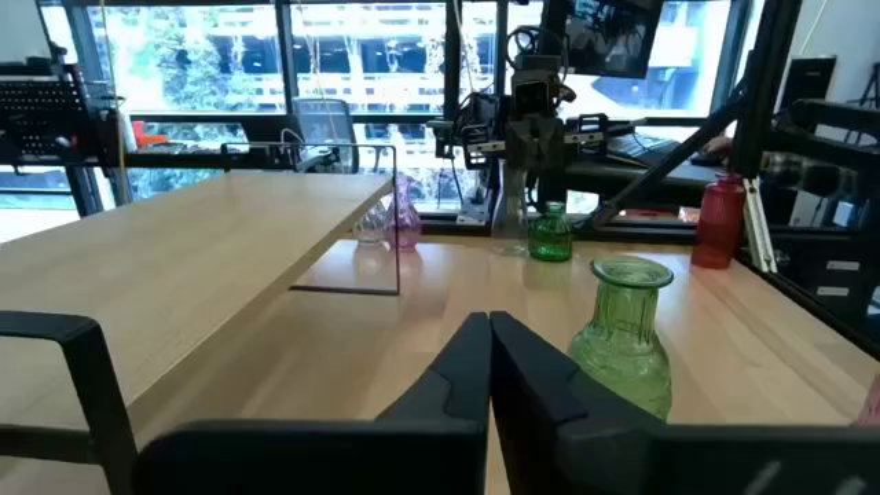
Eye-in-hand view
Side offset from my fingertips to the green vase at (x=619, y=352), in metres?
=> right 0.098 meters
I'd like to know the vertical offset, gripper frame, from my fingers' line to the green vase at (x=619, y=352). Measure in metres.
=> down 0.097 meters
